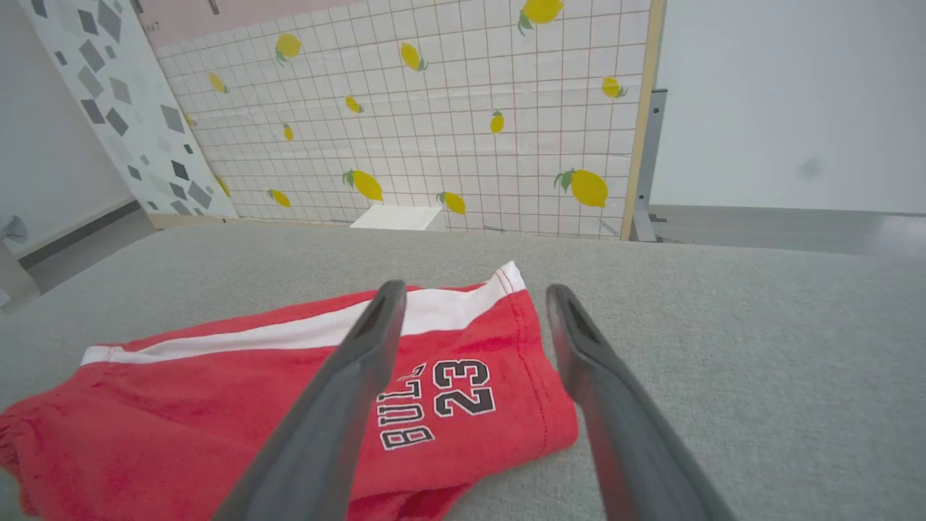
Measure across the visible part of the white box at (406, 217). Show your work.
Actual size ≈ 23.6 cm
Endpoints: (360, 217), (445, 218)
Size in the image = √((445 − 360)² + (218 − 217)²) = 85 px
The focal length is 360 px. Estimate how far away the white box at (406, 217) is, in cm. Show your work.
Distance from the camera = focal length × actual size ÷ size in the image = 360 × 23.6 ÷ 85 = 100.0 cm
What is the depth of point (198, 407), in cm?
19.8
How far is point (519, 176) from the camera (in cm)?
83.0
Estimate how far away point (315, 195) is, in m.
1.061
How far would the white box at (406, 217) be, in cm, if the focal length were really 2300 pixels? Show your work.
Distance from the camera = focal length × actual size ÷ size in the image = 2300 × 23.6 ÷ 85 = 638.6 cm
